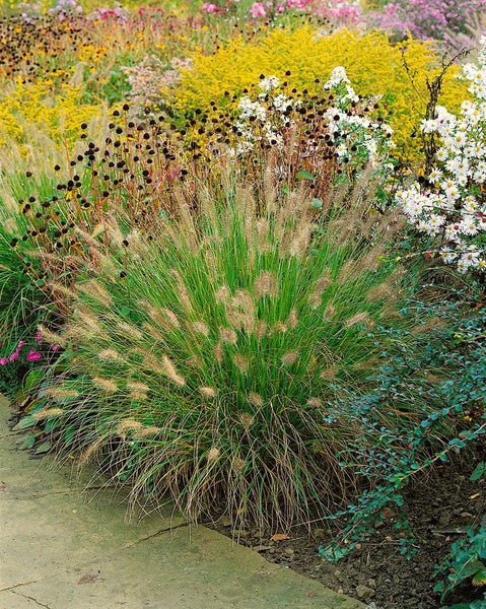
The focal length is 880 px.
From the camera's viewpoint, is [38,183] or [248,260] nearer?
[248,260]

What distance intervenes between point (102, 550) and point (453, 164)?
2.20m

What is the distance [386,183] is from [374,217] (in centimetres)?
112

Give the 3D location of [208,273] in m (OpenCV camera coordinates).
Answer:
(-0.15, -0.13, 3.70)

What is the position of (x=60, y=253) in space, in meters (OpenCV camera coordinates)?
(-0.95, -0.27, 4.57)

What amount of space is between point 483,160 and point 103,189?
2.14 m

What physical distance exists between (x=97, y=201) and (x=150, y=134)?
85 centimetres

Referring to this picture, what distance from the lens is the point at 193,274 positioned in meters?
3.78

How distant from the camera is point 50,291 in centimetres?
454

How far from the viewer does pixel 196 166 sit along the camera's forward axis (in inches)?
192

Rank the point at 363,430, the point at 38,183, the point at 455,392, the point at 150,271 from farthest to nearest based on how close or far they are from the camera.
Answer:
the point at 38,183 > the point at 150,271 > the point at 363,430 > the point at 455,392

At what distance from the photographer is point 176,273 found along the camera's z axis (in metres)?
3.45

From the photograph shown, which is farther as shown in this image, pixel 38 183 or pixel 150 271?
pixel 38 183

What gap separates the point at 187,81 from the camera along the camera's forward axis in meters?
7.94

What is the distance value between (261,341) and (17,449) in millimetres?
1384

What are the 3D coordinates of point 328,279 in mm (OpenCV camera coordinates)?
(322, -94, 3305)

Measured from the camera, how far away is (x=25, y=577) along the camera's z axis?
3.03 meters

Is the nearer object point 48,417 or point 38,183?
point 48,417

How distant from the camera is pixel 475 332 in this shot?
296cm

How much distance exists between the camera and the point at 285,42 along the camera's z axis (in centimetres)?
816

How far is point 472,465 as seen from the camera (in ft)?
11.5

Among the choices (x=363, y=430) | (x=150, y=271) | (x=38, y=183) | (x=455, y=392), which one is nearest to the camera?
(x=455, y=392)

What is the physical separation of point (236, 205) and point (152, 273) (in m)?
0.48
